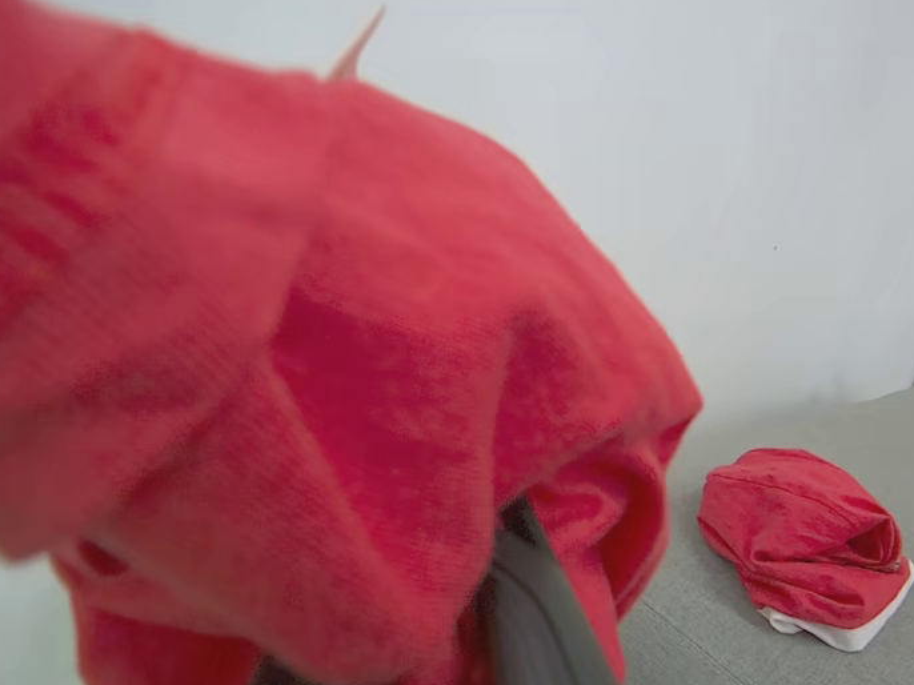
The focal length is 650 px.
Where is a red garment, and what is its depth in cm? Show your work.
Pixel: (798, 525)
Opposite edges: (743, 583), (866, 490)
Size in the image = √((866 - 743)² + (583 - 490)²) = 154 px
Real size ≈ 11.8 cm
Distance = focal length · real size / size in the image = 650 · 11.8 / 154 = 49.8 cm
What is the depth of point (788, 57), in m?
0.72
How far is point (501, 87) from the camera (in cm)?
54.5
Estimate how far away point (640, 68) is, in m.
0.62
